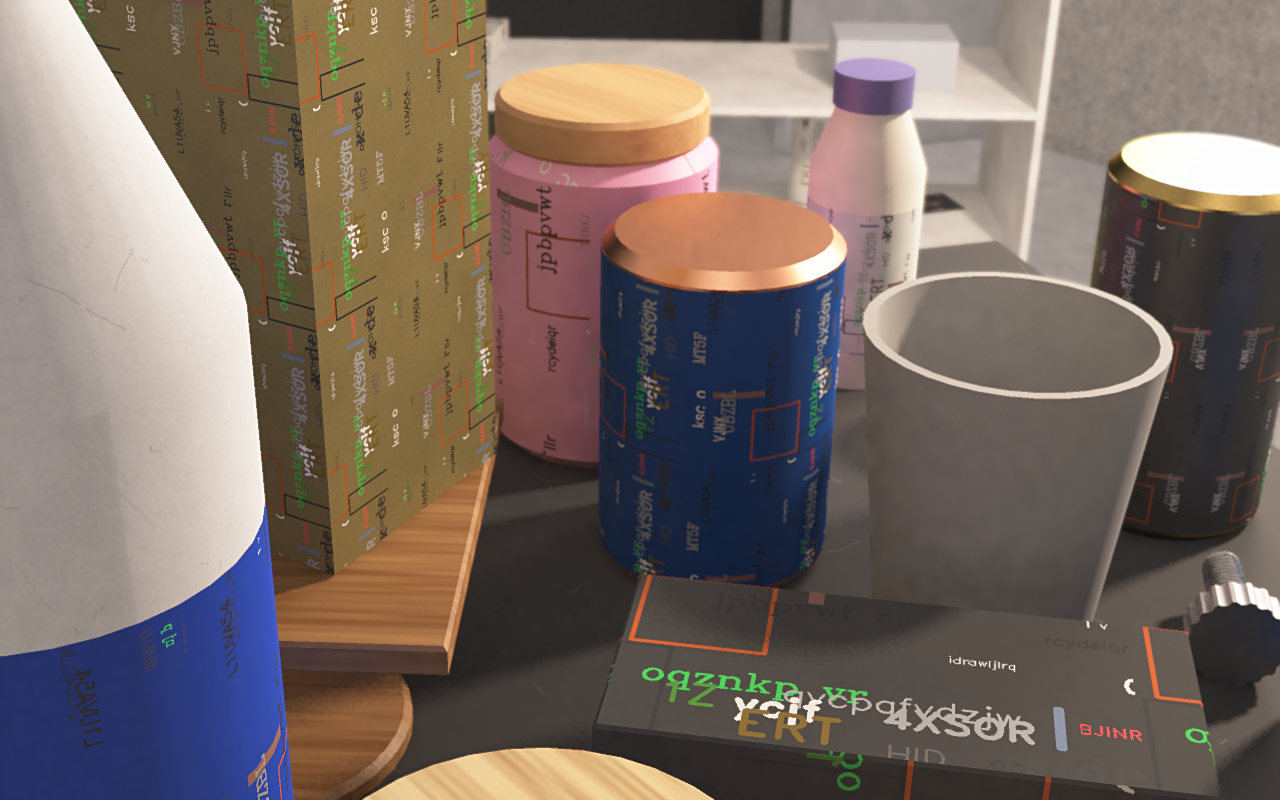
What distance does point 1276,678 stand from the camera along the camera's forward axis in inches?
19.81

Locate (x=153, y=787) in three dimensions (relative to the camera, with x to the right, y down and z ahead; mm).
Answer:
(-76, 61, 269)

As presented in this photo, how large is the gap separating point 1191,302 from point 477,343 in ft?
0.760

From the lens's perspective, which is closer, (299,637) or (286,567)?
(299,637)

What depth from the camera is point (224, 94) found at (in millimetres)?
362

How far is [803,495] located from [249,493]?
0.912ft

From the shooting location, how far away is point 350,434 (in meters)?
0.397

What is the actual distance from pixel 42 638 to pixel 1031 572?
0.269 m

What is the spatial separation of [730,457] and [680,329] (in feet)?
0.143

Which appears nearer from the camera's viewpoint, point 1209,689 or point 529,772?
point 529,772

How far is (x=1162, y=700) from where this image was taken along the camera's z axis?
1.239ft

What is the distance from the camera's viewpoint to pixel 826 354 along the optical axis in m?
0.512

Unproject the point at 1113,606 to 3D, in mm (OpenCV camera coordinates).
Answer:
(148, 64, 536)

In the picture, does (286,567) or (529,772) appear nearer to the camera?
(529,772)

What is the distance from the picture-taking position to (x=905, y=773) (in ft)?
1.175

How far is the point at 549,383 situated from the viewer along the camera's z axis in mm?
591

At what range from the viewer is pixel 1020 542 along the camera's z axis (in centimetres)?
43.6

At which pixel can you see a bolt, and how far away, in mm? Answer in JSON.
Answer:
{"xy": [1233, 625], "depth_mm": 491}
